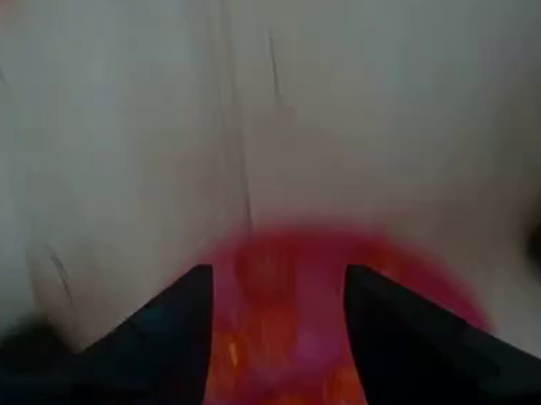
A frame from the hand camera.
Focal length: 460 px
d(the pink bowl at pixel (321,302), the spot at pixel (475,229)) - 65 mm
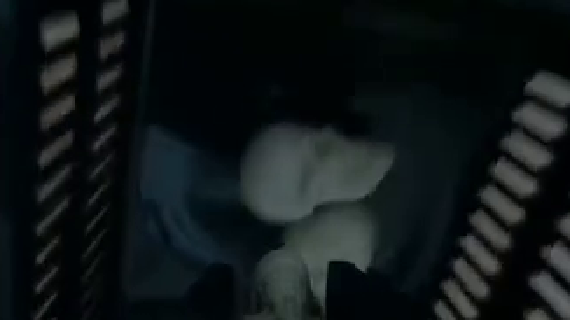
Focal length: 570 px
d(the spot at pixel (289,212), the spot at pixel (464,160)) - 43 mm
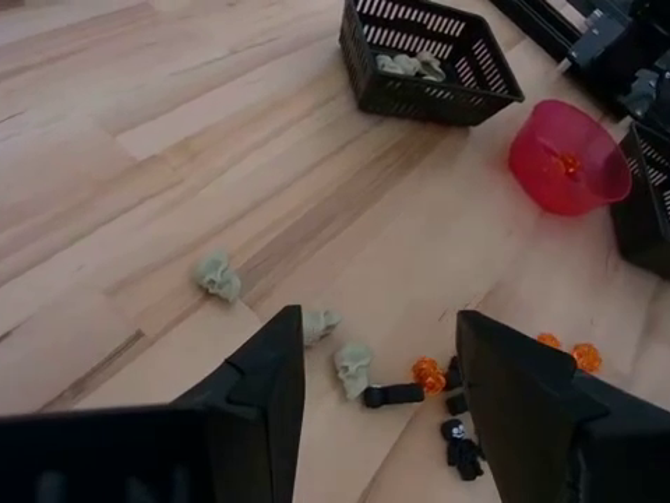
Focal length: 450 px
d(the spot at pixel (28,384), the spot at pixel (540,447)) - 229 mm
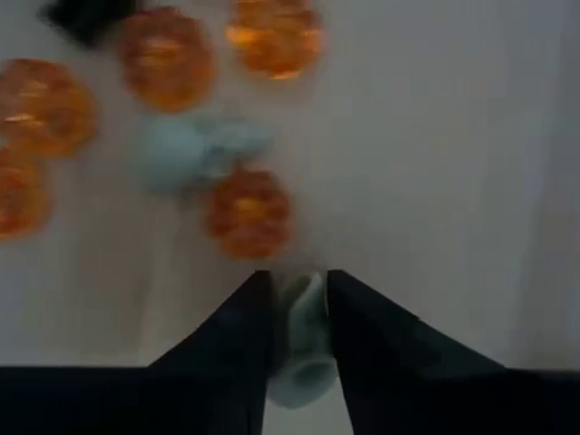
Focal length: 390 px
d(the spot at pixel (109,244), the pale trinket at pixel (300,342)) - 57 mm
